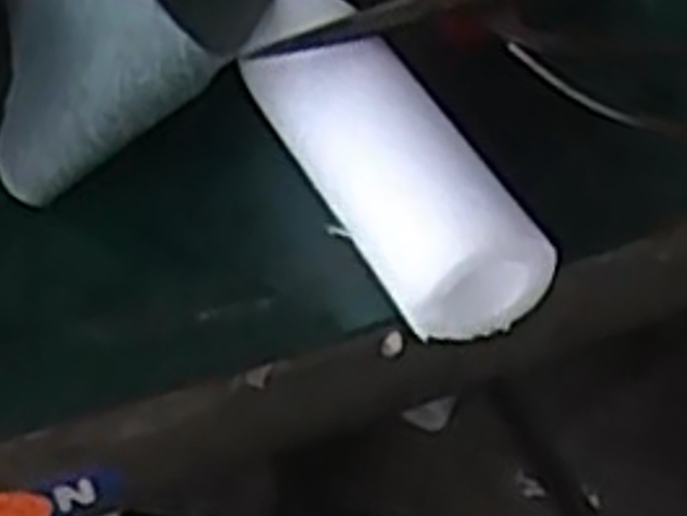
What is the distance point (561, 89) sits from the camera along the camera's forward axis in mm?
476

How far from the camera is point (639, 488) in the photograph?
3.953 ft

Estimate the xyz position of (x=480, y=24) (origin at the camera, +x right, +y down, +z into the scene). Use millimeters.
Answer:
(46, -78, 482)

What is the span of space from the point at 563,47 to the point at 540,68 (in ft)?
0.042

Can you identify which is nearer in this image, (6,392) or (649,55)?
(6,392)

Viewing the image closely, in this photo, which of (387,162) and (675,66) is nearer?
(387,162)

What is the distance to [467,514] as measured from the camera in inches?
46.97

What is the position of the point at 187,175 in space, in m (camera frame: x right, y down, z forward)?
(-0.049, -0.026, 0.466)

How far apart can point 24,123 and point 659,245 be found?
20.3 centimetres

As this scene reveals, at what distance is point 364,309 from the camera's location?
437 mm

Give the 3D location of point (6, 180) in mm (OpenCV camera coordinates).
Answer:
(-103, -24, 456)

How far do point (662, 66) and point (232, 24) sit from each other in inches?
5.89

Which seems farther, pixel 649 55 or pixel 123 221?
pixel 649 55

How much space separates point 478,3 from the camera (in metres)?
0.485

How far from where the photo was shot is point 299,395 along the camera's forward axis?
46.3 centimetres

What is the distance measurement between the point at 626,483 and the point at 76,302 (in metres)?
0.848

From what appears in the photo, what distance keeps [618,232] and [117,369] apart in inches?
6.30

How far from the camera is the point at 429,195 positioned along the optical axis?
15.81 inches

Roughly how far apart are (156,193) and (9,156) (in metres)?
0.046

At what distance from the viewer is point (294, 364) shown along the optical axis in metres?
0.438

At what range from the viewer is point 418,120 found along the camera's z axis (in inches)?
16.78
